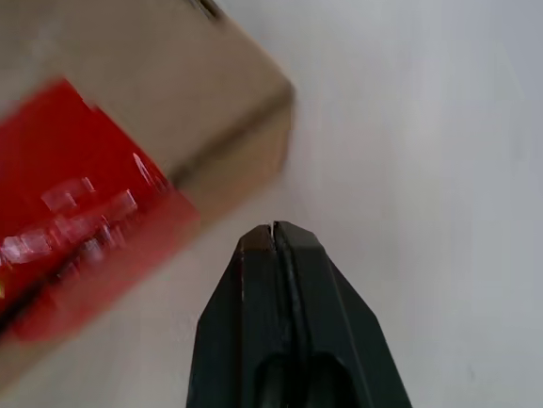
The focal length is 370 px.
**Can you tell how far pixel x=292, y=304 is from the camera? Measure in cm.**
Approx. 6.4 centimeters

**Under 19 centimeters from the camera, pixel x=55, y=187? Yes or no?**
Yes

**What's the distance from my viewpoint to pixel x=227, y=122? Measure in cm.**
Approx. 9.4 centimeters

